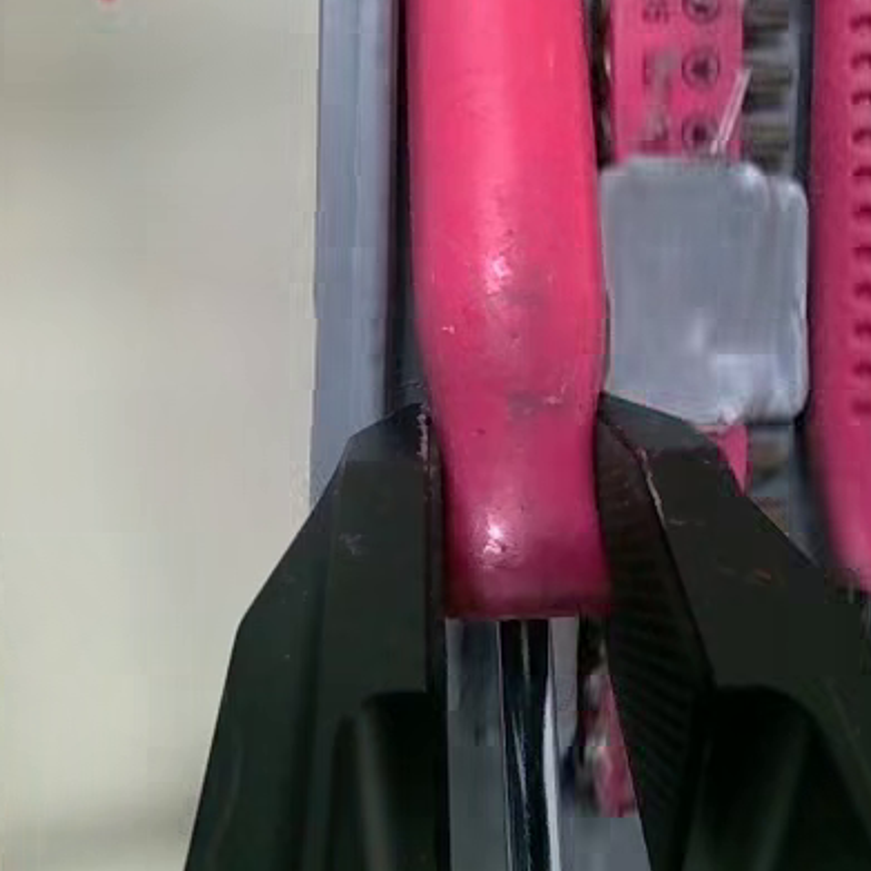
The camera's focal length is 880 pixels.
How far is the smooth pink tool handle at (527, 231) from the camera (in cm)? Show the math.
Actual size ≈ 2.1 cm
Edges: (414, 239), (598, 227)
Apparent size = sqrt((598 - 414)^2 + (239 - 227)^2) = 184 px
Distance from the camera = focal length * actual size / apparent size = 880 * 2.1 / 184 = 10.0 cm
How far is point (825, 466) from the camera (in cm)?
11.1
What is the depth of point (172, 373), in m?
0.128
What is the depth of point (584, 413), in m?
0.092
